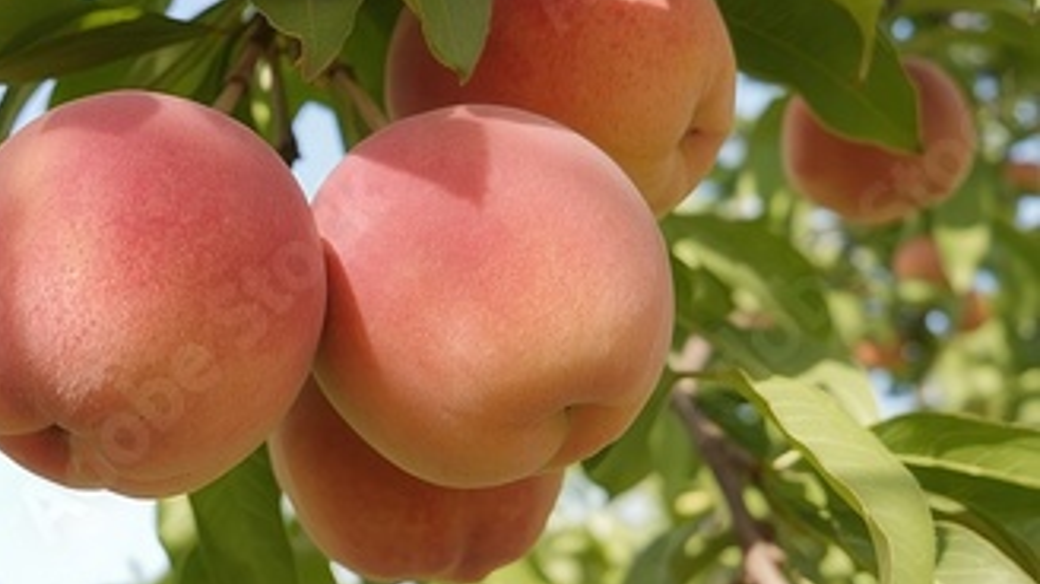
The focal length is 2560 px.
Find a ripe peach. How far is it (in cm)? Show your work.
Pixel: (131, 293)
Edge pixels: (87, 487), (175, 99)
Size in pixels = √((175 - 87)² + (487 - 99)²) = 398 px
Physical size ≈ 7.5 cm
Distance = focal length × physical size / size in pixels = 2560 × 7.5 / 398 = 48.2 cm
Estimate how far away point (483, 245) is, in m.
0.492
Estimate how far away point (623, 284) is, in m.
0.492
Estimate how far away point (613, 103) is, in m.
0.534
